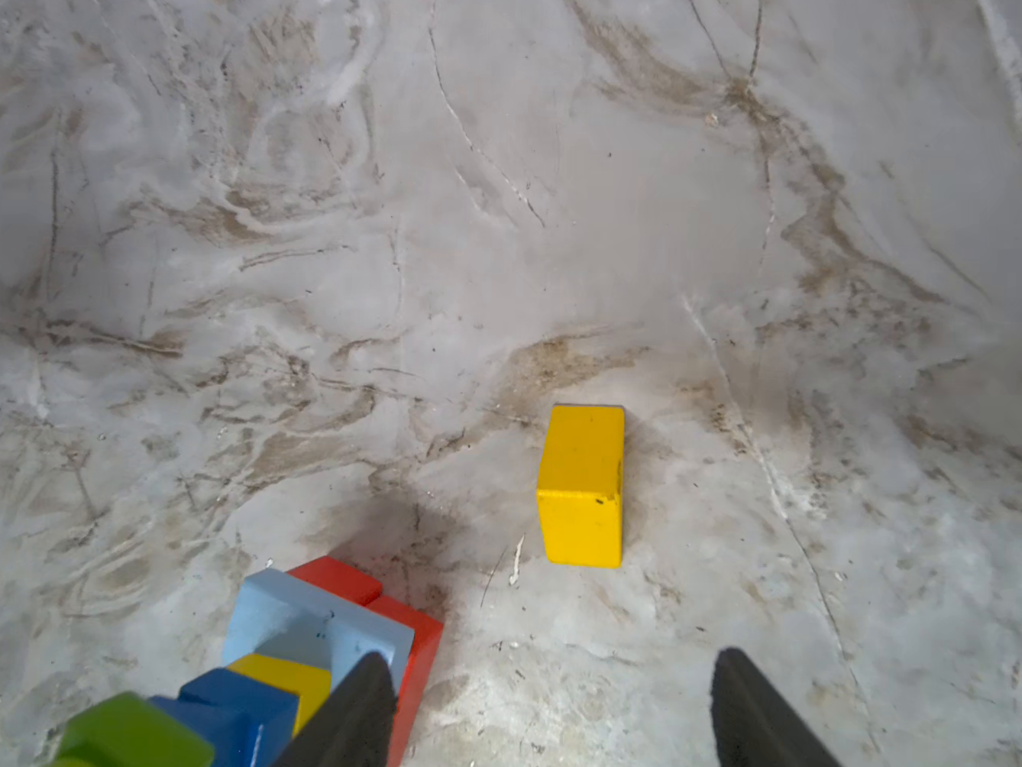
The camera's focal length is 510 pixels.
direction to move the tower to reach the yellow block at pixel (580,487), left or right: right
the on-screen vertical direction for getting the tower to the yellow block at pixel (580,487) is up
